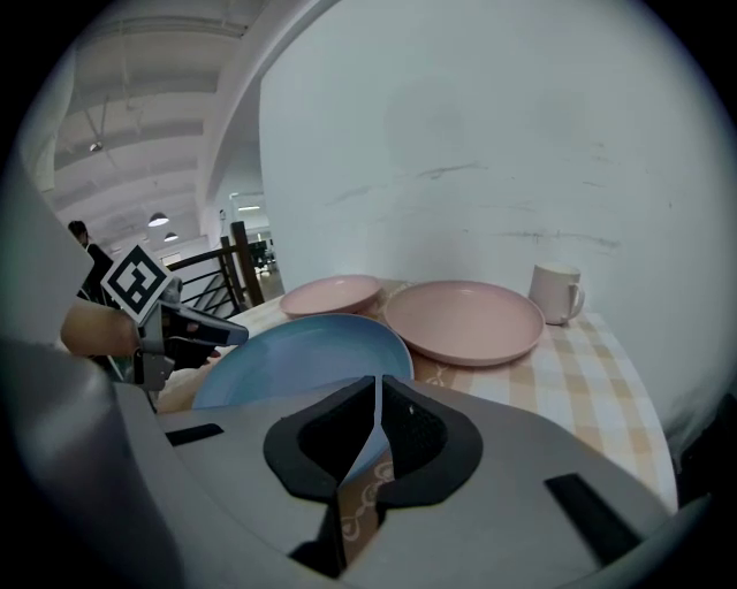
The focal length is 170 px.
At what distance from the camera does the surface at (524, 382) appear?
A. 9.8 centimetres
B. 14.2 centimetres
B
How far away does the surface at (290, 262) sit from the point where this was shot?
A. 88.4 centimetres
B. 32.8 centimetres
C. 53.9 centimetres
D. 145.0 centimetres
A
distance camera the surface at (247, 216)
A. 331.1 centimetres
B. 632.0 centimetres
A
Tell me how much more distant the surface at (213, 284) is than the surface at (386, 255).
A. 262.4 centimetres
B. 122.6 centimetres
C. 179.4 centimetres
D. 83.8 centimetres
C
